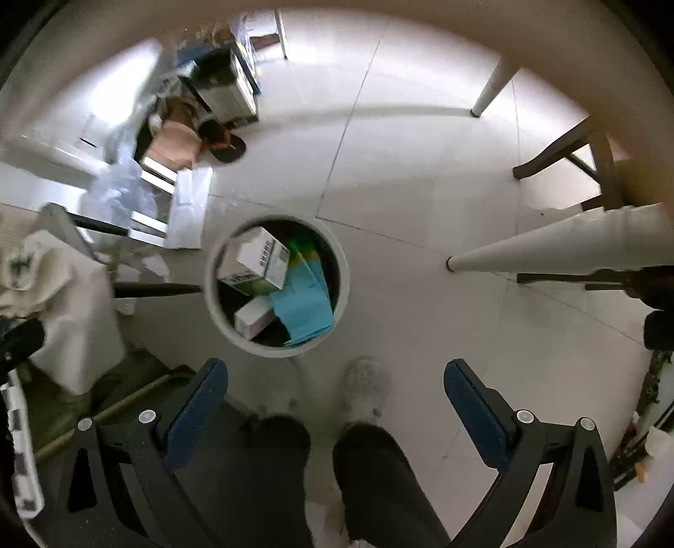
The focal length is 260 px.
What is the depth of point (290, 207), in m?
0.691
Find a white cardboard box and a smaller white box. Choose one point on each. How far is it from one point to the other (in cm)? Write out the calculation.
White cardboard box: at (253, 259), depth ≈ 37.5 cm
Smaller white box: at (253, 321), depth ≈ 41.7 cm
Offset across the image ≈ 9.9 cm
Depth offset = 41.7 − 37.5 = 4.2 cm
Distance = √(offset across the image² + depth offset²) = √(9.9² + 4.2²) = 10.8 cm
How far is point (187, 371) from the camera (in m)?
0.686
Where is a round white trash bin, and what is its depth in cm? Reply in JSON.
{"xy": [215, 304], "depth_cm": 43.2}
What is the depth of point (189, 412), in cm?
7.2
